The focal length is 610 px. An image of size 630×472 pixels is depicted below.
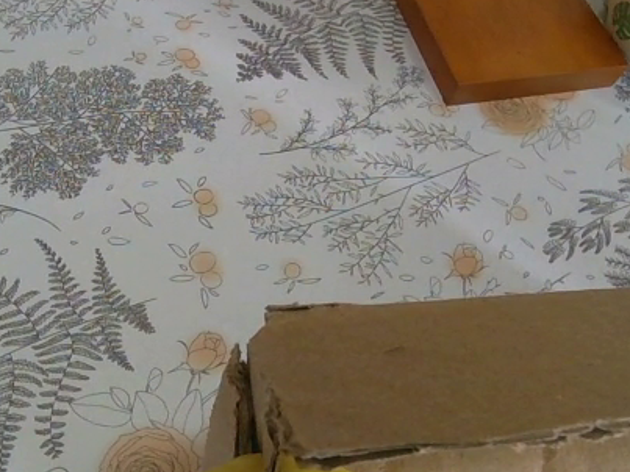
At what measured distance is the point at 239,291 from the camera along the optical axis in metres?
0.282

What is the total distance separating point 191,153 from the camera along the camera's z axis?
315 mm

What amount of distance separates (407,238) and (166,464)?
160 mm

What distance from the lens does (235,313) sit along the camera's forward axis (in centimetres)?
27.6

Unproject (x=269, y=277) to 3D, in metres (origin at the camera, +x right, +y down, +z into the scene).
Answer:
(-0.022, 0.020, 0.289)

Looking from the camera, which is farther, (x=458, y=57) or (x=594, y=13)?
(x=594, y=13)

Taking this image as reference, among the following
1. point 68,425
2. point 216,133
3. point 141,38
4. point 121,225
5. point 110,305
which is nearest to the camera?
point 68,425

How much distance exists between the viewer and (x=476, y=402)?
101mm

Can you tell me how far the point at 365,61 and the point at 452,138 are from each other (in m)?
0.071

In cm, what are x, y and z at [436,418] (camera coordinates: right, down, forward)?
(1.9, 2.8, 9.4)

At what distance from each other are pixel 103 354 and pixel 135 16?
8.14 inches

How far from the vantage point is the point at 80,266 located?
27.2 cm

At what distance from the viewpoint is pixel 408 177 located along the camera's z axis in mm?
336

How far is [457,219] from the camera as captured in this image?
0.328m

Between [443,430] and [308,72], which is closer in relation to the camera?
[443,430]

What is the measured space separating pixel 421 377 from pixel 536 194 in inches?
10.47

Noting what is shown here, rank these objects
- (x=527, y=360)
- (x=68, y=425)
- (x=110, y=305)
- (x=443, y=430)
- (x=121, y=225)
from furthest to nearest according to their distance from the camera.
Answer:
(x=121, y=225), (x=110, y=305), (x=68, y=425), (x=527, y=360), (x=443, y=430)

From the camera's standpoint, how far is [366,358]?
0.370 ft

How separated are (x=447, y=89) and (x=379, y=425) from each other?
30.5 cm

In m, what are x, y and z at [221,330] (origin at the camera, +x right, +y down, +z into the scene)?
(-0.042, 0.043, 0.271)

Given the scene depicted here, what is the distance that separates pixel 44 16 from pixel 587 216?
0.325 m

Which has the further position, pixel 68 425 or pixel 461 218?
pixel 461 218

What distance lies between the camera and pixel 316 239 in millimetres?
305
